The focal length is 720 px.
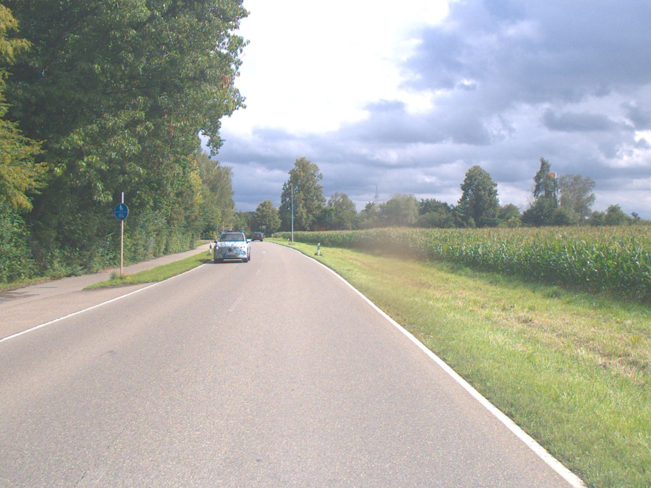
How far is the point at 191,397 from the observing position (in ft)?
22.1

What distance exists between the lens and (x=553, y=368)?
871 cm

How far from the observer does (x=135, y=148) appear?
90.4 feet

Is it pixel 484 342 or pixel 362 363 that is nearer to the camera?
pixel 362 363

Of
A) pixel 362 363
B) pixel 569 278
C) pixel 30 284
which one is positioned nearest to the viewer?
pixel 362 363

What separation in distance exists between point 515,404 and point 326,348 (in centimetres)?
359

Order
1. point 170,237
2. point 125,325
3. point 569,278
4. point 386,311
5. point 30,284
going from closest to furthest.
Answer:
1. point 125,325
2. point 386,311
3. point 569,278
4. point 30,284
5. point 170,237

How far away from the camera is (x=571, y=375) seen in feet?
26.2

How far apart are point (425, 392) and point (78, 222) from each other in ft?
94.3

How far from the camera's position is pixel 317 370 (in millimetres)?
8295

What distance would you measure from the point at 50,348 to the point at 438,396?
578 cm

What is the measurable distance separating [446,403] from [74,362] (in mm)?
4663

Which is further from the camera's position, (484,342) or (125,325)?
(125,325)

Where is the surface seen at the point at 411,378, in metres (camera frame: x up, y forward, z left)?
(-1.38, 7.82, -0.93)

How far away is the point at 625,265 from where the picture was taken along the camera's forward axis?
1937 cm

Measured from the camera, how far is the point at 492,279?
2725 cm

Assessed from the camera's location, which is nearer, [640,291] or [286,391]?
[286,391]

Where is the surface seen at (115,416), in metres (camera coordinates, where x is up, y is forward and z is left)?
(-1.36, 5.93, 1.74)

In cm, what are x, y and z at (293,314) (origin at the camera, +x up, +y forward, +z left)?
(-130, 1385, 61)

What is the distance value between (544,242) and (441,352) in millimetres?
16961

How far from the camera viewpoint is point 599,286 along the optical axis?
824 inches

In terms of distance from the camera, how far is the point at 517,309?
16622 mm

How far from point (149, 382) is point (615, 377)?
5.40 meters
